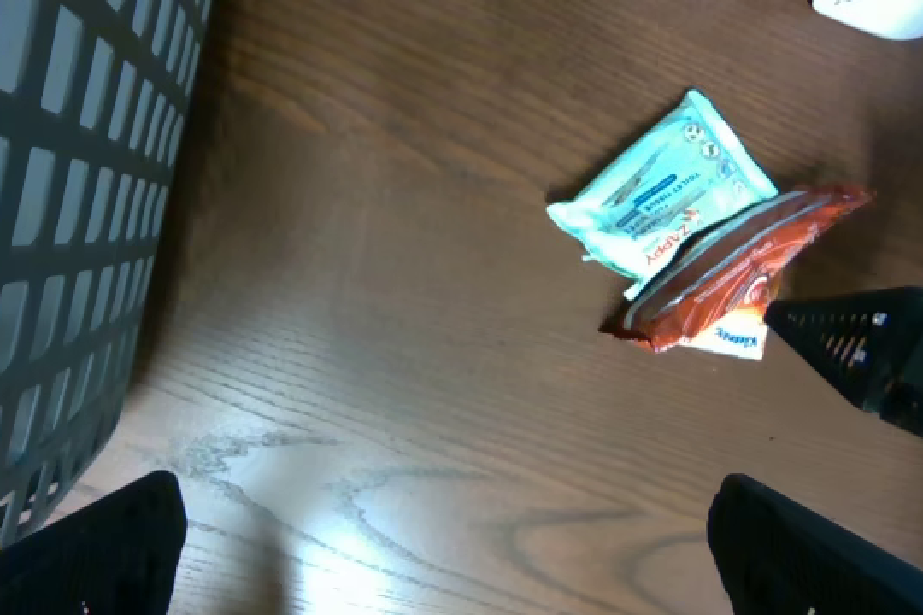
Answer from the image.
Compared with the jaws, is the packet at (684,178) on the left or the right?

Looks like right.

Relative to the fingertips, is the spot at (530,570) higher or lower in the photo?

The spot at (530,570) is lower in the photo.

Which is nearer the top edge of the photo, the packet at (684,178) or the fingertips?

The packet at (684,178) is closer to the top edge than the fingertips.

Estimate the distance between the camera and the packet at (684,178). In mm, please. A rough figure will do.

Roughly 338 mm.

